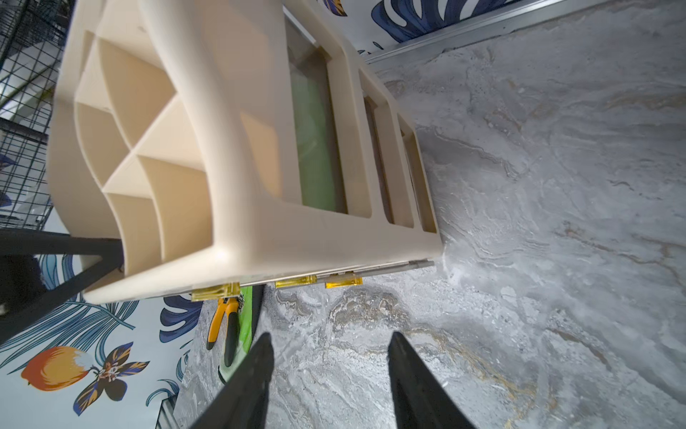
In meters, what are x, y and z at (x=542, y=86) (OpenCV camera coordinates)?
(0.215, -0.117, 0.244)

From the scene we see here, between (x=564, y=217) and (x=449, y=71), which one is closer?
(x=564, y=217)

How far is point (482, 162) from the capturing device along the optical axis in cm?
26.2

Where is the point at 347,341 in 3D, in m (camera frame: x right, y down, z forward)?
(0.020, 0.159, 0.312)

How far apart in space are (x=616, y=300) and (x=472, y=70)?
9.94 inches

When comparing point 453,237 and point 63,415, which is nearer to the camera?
point 453,237

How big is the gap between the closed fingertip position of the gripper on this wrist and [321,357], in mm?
273

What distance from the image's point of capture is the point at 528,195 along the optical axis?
23.1cm

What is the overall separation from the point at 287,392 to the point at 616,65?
51.0 cm

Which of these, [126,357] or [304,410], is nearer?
[304,410]

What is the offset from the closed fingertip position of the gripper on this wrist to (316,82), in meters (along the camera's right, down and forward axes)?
(-0.009, -0.113, 0.029)

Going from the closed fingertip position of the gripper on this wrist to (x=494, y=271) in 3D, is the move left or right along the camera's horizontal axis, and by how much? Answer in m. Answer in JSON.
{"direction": "right", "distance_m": 0.158}

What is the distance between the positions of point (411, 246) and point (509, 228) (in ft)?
0.485

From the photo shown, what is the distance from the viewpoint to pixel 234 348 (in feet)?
1.411

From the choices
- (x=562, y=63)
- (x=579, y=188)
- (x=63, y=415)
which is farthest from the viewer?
(x=63, y=415)

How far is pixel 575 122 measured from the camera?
0.222 m

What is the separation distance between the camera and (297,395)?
0.341m

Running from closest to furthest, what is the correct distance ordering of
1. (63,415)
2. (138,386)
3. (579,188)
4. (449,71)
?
(579,188), (449,71), (63,415), (138,386)

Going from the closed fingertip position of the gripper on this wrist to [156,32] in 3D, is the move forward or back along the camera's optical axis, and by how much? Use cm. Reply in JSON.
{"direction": "back", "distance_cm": 3.6}

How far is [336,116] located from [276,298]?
352 mm

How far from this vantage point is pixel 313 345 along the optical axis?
13.49 inches

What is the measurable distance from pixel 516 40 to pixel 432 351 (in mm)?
333

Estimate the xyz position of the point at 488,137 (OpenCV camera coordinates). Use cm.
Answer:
(17.3, -7.5, 26.4)

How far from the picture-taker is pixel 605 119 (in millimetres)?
210

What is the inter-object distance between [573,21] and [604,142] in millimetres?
127

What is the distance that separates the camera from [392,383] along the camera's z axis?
9.2cm

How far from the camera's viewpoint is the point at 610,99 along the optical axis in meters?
0.211
